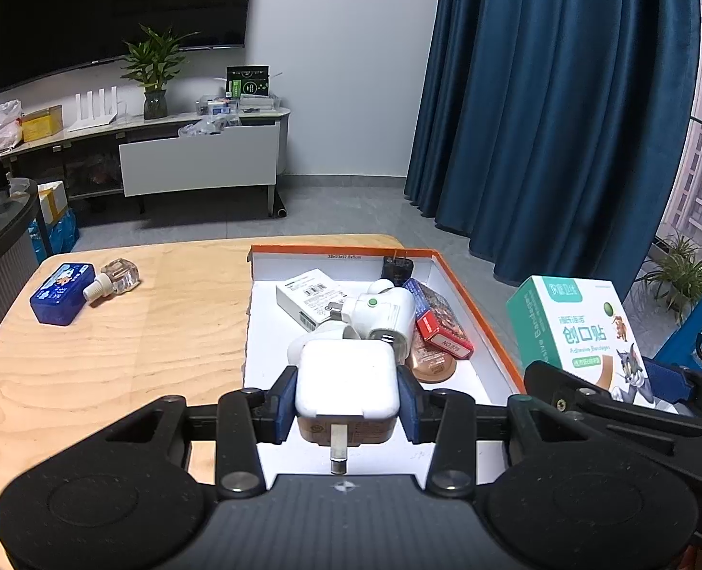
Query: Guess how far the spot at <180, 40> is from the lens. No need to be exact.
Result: 45 inches.
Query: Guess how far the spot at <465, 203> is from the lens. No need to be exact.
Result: 59 inches.
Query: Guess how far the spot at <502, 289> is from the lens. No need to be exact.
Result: 48 inches.
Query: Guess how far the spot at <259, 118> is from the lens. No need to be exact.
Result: 48 inches.
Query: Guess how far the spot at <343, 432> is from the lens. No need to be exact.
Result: 5 inches.
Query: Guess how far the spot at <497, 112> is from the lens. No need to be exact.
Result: 49 inches.
